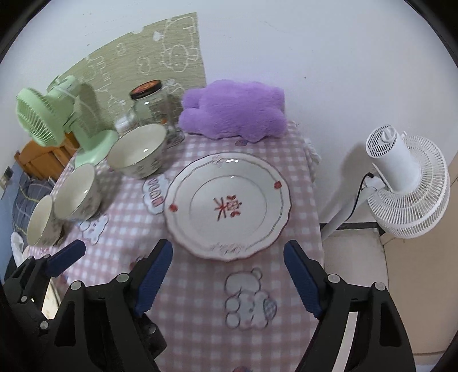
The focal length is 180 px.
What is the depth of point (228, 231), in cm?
23.9
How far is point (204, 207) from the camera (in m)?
0.266
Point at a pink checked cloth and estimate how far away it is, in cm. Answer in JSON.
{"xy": [239, 315], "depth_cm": 17.8}
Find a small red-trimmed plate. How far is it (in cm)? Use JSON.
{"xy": [228, 204], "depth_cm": 26.5}
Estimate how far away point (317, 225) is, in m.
0.234
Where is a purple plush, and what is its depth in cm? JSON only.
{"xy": [225, 109], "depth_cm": 30.9}
